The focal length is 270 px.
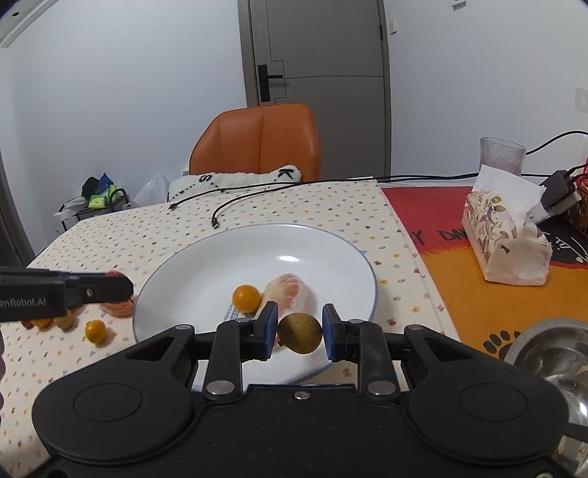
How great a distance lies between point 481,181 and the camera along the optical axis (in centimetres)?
31.5

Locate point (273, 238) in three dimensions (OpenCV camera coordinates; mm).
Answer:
(-32, -5, 301)

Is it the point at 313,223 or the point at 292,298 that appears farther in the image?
the point at 313,223

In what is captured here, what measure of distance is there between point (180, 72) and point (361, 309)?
1812mm

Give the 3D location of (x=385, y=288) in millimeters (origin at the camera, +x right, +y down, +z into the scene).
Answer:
(80, 44, 256)

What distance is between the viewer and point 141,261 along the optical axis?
1.111 feet

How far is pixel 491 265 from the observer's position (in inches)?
9.31

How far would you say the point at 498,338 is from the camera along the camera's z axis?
0.185 metres

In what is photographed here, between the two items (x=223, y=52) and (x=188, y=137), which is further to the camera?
(x=188, y=137)

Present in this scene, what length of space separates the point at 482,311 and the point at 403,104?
146.1cm

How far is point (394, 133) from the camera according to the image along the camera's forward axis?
61.05 inches

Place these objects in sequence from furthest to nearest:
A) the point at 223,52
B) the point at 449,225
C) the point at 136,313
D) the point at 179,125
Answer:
1. the point at 179,125
2. the point at 223,52
3. the point at 449,225
4. the point at 136,313

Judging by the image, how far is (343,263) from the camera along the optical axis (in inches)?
9.96

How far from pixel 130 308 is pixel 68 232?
443 mm

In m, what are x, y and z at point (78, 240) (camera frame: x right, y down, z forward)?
(-0.463, -0.005, 0.428)

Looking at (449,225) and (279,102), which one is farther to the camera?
(279,102)

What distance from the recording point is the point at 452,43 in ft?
2.394

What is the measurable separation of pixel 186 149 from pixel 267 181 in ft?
3.801

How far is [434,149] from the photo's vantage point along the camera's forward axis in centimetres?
110.9

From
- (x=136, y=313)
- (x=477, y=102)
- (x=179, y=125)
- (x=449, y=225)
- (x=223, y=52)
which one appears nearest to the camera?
(x=136, y=313)

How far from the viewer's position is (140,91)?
4.546 ft

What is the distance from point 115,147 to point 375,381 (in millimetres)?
2141

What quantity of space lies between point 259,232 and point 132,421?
27.1 cm
